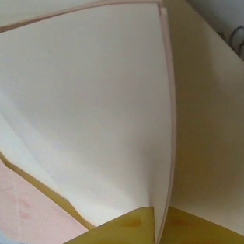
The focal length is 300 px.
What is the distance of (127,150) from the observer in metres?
0.085

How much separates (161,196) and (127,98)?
0.036 metres

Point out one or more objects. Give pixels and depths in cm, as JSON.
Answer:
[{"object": "letter", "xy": [72, 115], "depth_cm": 8.6}]

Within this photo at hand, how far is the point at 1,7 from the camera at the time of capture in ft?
0.234

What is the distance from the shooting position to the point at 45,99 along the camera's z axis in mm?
86

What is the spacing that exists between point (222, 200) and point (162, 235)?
2.1 cm

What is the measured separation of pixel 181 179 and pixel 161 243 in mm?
20

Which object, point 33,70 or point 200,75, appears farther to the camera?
point 33,70

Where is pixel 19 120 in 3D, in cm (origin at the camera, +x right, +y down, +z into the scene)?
(-3.2, -0.1, 10.0)

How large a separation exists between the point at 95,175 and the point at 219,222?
42mm

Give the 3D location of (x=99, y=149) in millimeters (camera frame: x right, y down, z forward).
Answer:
(-6, 8, 91)

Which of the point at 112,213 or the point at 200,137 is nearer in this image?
the point at 200,137

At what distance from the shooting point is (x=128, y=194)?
3.95 inches

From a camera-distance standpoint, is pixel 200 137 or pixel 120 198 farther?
pixel 120 198

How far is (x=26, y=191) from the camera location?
0.139 meters

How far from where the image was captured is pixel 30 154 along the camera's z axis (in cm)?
11.5

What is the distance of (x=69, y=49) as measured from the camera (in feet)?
0.229

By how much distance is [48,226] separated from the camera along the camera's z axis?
0.517 ft
